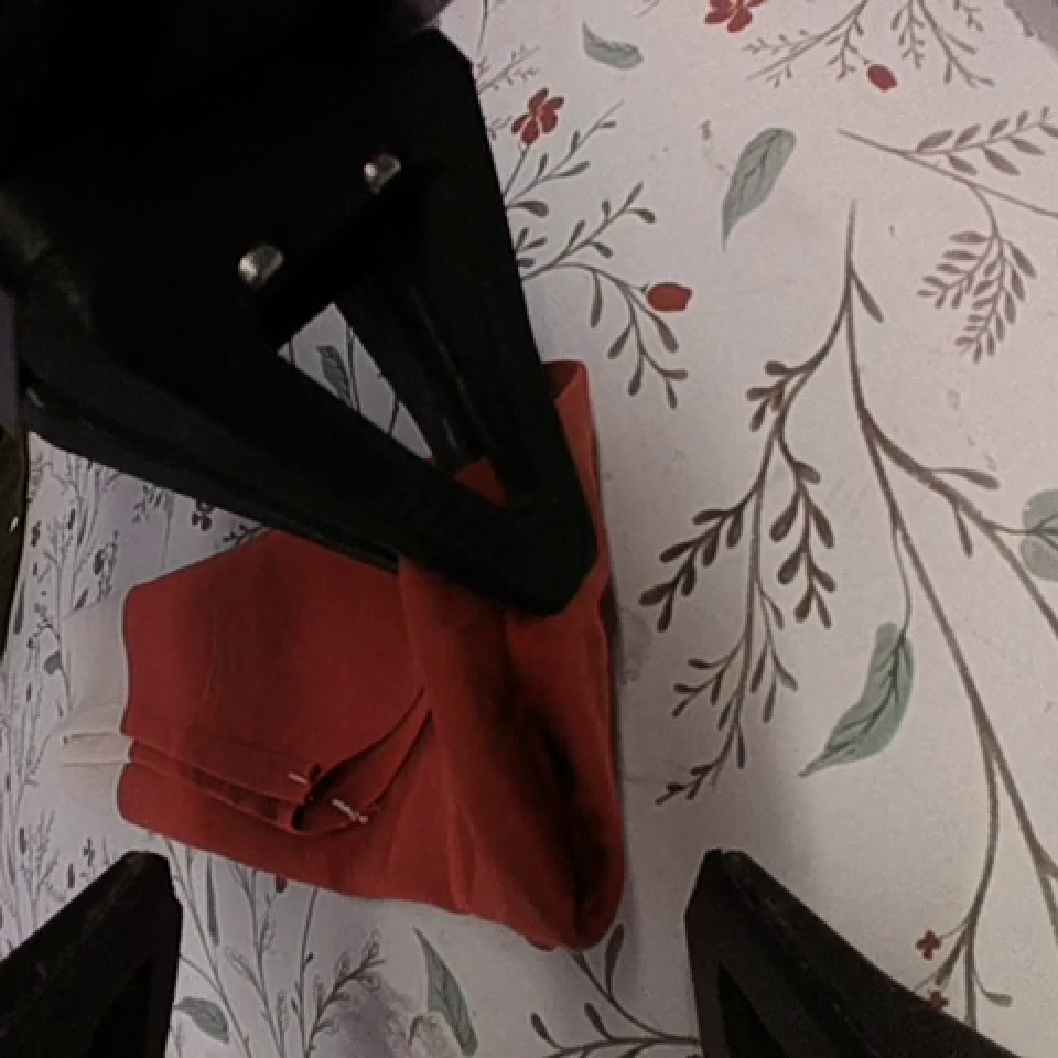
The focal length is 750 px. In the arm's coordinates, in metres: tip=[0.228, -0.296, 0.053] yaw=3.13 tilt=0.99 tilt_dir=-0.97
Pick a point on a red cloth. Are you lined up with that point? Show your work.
Red cloth: at (353, 728)
Going straight down, the gripper lands at: (544, 872)
Gap right in the picture: about -0.060 m
Gap up in the picture: about 0.026 m
Picture right, in the arm's axes = (cos(yaw), sin(yaw)) = (cos(3.13), sin(3.13)) = (-1.000, 0.012)
Picture up, in the arm's axes = (-sin(yaw), cos(yaw)) = (-0.012, -1.000)
Move = gap right * picture right + gap up * picture up = -0.060 * (-1.000, 0.012) + 0.026 * (-0.012, -1.000) = (0.060, -0.027) m
New position = tip + move = (0.228, -0.296) + (0.060, -0.027) = (0.288, -0.323) m
Length of the move = sqrt(0.060^2 + (-0.027)^2) = 0.066 m
Lined up (within 0.02 m)? 0.066 >= 0.02, so no
